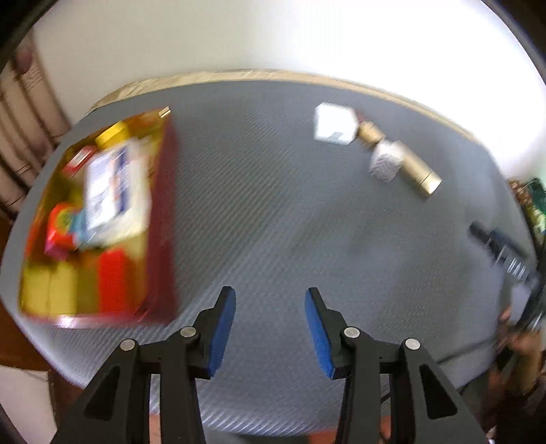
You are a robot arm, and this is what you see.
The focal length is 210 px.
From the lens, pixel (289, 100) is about 284 mm away.
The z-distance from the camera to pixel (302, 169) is 215 mm.
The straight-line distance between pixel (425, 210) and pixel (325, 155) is 138 mm.
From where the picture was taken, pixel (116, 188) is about 149 mm away.
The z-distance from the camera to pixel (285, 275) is 164 mm.
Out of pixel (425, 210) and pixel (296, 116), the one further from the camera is pixel (296, 116).
